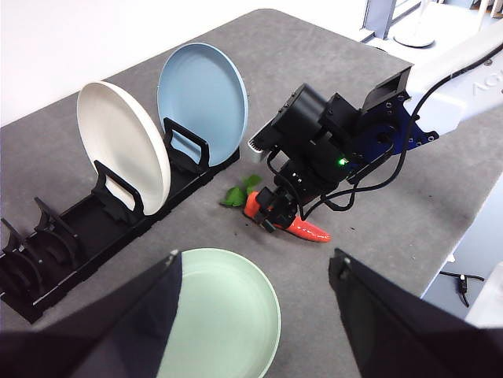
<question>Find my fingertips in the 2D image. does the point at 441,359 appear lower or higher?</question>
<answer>lower</answer>
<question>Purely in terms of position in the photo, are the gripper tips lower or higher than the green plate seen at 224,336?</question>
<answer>higher</answer>
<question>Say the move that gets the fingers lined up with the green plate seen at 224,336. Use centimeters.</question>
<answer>left by 4.1 cm / down by 25.3 cm</answer>
